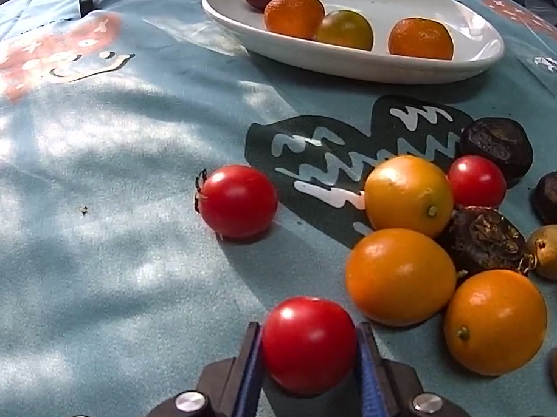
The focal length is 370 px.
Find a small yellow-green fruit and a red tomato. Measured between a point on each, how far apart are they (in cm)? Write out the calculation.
Small yellow-green fruit: pixel (555, 252), depth ≈ 13.9 cm
Red tomato: pixel (308, 352), depth ≈ 10.3 cm
Difference across the image ≈ 11.2 cm
Depth difference = 13.9 - 10.3 = 3.6 cm
Straight-line distance = sqrt(difference across the image^2 + depth difference^2) = sqrt(11.2^2 + 3.6^2) = 11.8 cm
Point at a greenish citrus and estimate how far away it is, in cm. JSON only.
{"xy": [345, 30], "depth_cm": 21.2}
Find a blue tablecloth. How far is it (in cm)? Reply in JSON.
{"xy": [63, 240], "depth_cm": 14.3}
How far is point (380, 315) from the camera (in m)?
0.124
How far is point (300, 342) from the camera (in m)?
0.104
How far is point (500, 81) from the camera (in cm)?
26.9
